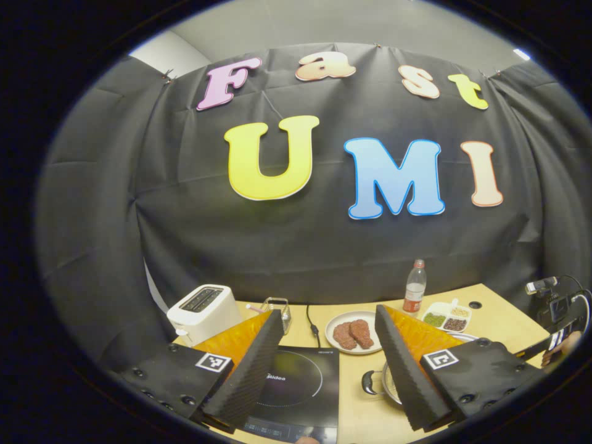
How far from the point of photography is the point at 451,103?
0.486 metres

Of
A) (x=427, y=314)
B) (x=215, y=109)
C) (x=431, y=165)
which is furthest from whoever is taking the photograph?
(x=215, y=109)

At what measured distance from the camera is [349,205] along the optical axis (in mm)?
652

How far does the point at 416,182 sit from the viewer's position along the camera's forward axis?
23.23 inches

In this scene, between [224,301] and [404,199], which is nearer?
[224,301]

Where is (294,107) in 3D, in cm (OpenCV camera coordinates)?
(-2.3, -48.8, 62.7)

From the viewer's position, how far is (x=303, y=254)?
71.0 centimetres

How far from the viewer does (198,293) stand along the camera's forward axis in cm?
55.4

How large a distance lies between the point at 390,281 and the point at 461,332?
374 millimetres

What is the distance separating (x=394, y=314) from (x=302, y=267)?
0.627 m

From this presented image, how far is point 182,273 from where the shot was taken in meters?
0.781

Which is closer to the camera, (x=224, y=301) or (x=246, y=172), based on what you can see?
(x=224, y=301)

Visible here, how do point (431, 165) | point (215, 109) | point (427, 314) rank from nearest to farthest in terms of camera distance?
point (427, 314) < point (431, 165) < point (215, 109)

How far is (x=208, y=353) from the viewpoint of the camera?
0.230 ft

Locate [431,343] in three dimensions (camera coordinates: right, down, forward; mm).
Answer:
(67, 72, 64)

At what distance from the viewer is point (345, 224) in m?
0.666

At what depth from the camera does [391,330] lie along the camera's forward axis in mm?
89

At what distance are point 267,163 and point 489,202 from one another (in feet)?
3.050

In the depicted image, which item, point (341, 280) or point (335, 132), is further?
point (341, 280)

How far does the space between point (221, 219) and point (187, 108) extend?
645 millimetres

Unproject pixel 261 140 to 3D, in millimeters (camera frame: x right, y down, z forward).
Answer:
(-138, -340, 670)

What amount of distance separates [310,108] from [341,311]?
0.873 meters

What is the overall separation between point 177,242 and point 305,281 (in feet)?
1.931
